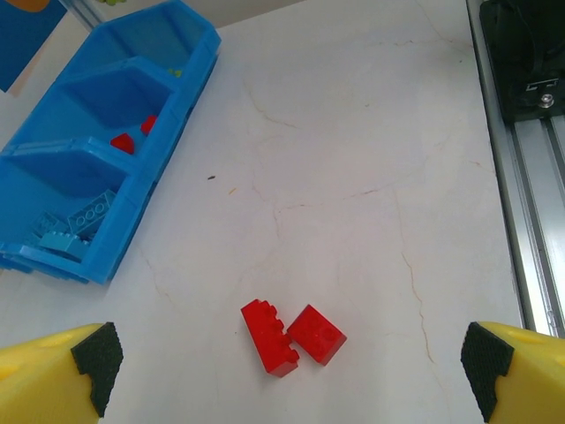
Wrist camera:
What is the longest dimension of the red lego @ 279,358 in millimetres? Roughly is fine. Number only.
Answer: 69
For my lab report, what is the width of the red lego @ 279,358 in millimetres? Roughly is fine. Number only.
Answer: 26
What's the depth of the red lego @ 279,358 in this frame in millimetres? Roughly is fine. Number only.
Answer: 285
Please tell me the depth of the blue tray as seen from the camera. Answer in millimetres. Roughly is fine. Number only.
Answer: 501
